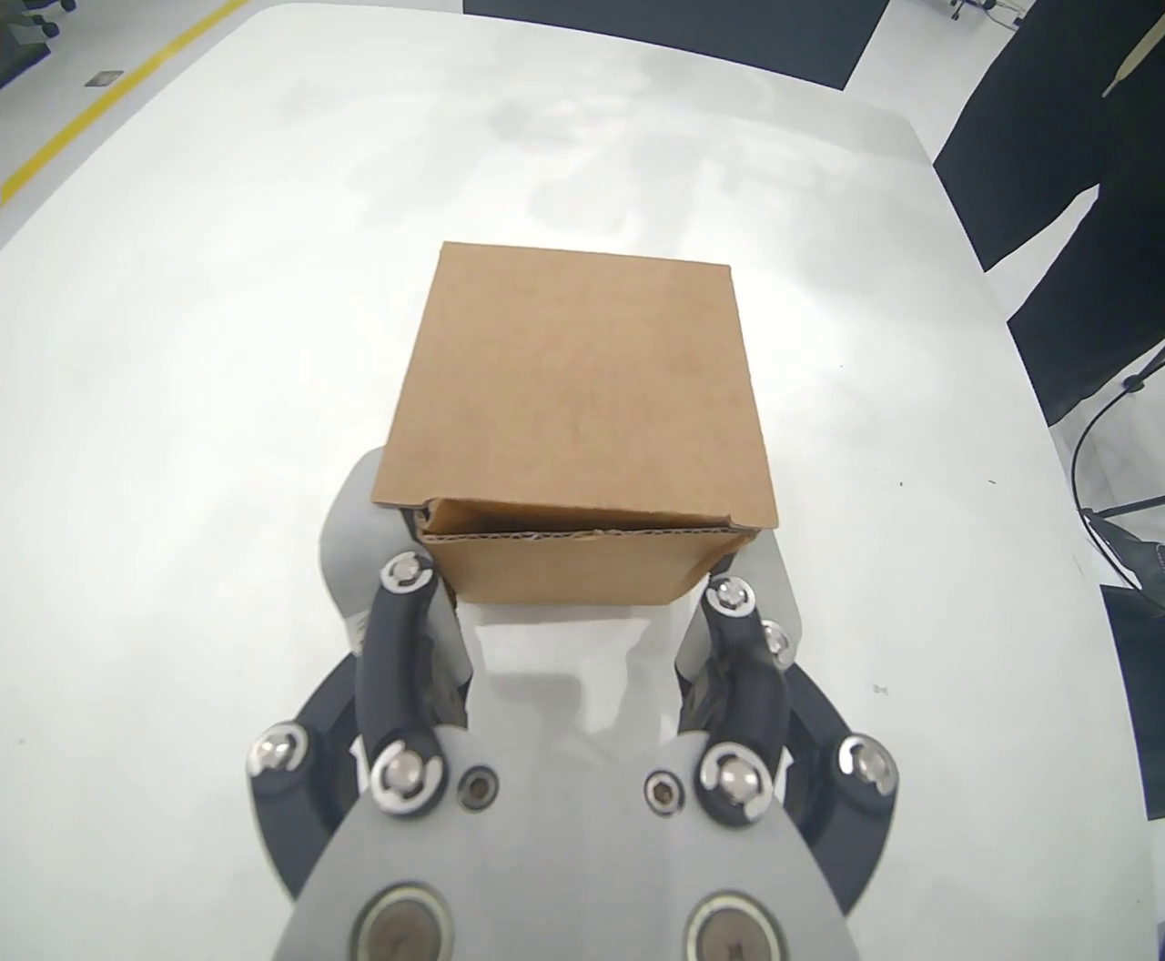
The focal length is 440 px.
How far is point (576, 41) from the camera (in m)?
0.344
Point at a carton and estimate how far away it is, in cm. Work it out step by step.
Position in the image: (574, 400)
Endpoints: (394, 418), (762, 441)
Size in the image = √((762 - 394)² + (441 - 418)²) = 369 px
True size ≈ 8.3 cm
Depth = focal length · true size / size in the image = 440 · 8.3 / 369 = 9.9 cm
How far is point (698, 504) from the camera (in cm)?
9.0
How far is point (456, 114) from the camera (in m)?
0.283
